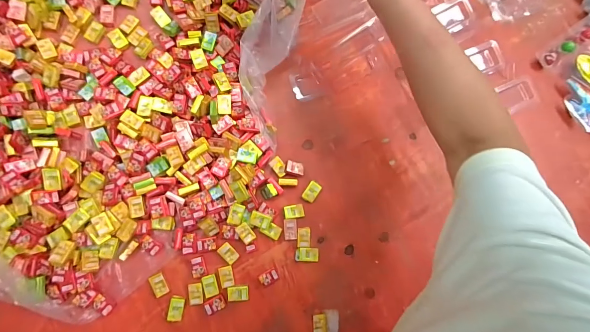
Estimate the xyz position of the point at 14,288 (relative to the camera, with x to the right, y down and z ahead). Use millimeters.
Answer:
(-293, 128, 324)

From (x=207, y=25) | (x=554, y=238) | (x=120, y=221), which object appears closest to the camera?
(x=554, y=238)

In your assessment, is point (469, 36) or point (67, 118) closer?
point (67, 118)

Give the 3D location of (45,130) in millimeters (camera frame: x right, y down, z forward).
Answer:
(-309, -44, 383)

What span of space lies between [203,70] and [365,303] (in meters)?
0.38

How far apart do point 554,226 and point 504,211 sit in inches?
1.38

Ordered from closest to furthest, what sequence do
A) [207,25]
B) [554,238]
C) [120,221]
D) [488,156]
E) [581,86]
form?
[554,238] < [488,156] < [120,221] < [207,25] < [581,86]

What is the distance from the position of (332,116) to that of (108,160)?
0.30 meters

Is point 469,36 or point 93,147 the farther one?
point 469,36

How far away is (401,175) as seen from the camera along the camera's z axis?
446 millimetres

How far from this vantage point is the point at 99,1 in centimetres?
41.7

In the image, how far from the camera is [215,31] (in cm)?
42.3

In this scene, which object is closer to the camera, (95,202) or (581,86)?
(95,202)

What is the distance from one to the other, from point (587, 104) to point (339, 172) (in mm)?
409

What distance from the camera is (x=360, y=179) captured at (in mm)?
435

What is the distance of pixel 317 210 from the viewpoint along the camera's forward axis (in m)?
0.42

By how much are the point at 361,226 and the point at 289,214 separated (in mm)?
102

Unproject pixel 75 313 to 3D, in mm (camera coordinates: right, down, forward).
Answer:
(-260, 176, 369)

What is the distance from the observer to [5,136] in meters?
0.37

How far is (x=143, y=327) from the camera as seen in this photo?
37.8cm

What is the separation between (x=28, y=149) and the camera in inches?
14.70

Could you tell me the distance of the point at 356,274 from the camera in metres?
0.42

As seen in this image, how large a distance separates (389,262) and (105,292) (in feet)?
1.19
